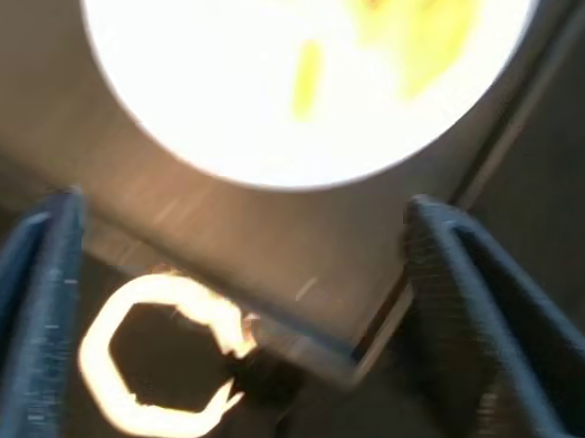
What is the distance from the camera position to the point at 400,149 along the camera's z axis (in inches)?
8.33

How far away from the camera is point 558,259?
0.261 m

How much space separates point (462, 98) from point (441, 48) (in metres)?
0.018

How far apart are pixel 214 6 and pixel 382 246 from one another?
10.0cm

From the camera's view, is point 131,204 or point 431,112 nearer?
point 431,112

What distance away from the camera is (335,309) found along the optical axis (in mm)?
261

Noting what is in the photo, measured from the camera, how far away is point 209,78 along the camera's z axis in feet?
0.757

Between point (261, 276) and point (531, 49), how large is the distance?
117mm

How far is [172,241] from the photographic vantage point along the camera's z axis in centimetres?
26.1

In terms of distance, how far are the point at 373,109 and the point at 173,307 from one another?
4.10 inches

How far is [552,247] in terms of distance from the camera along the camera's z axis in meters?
0.261

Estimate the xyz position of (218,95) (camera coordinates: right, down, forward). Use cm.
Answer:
(-2.4, -3.9, 22.9)

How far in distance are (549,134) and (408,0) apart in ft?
0.231

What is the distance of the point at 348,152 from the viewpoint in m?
0.213

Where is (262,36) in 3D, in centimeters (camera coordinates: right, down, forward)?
(-1.0, -5.9, 23.4)

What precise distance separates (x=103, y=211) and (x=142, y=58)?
6.8 cm

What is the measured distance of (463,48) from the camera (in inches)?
8.49

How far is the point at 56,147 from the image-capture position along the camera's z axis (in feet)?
0.848

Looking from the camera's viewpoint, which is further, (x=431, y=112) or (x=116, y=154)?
(x=116, y=154)

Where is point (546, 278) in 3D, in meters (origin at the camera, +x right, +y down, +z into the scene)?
(0.087, 0.021, 0.262)
